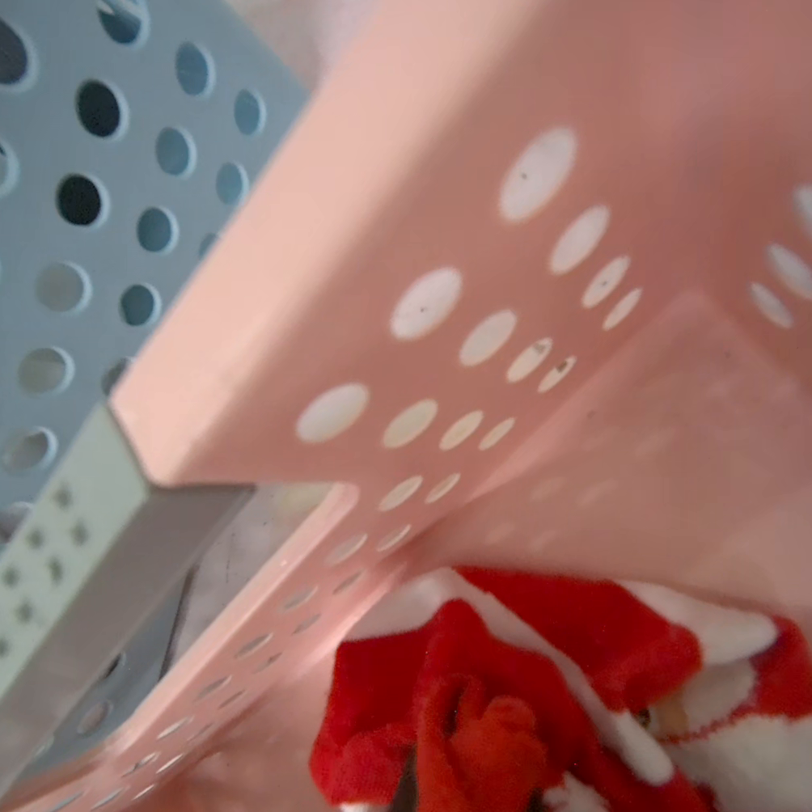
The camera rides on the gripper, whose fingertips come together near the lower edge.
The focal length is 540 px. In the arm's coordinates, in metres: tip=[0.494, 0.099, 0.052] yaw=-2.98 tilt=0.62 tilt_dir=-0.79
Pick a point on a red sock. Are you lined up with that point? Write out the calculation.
Red sock: at (479, 741)
Going straight down, the gripper lands at: (510, 703)
Error right in the picture ≈ 0.009 m (as if seen from straight overhead; perspective puts the point's pixel left of the landing spot)
Error up in the picture ≈ 0.012 m (as if seen from straight overhead; perspective puts the point's pixel below the landing spot)
Picture right, in the arm's axes = (cos(yaw), sin(yaw)) = (cos(-2.98), sin(-2.98)) = (-0.987, -0.161)
Picture up, in the arm's axes = (-sin(yaw), cos(yaw)) = (0.161, -0.987)
Move = error right × picture right + error up × picture up = 0.009 × (-0.987, -0.161) + 0.012 × (0.161, -0.987) = (-0.007, -0.013) m
Target = tip + move = (0.494, 0.099) + (-0.007, -0.013) = (0.487, 0.086) m
Distance to move = √((-0.007)² + (-0.013)²) = 0.015 m
Lined up (within 0.02 m)? 0.015 < 0.02, so yes
